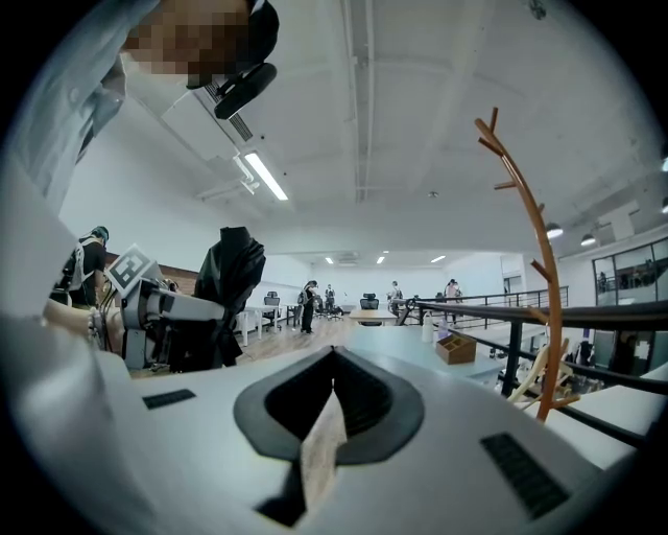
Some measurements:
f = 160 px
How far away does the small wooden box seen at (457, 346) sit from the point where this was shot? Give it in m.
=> ~0.664 m
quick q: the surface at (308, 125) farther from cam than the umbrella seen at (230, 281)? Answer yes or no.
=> yes
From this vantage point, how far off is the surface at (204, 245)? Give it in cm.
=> ~257.6 cm
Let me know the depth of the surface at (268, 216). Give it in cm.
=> ~411.3 cm
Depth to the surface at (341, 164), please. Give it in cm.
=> ~274.8 cm
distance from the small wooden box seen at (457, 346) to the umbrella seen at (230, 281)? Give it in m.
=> ~1.010 m
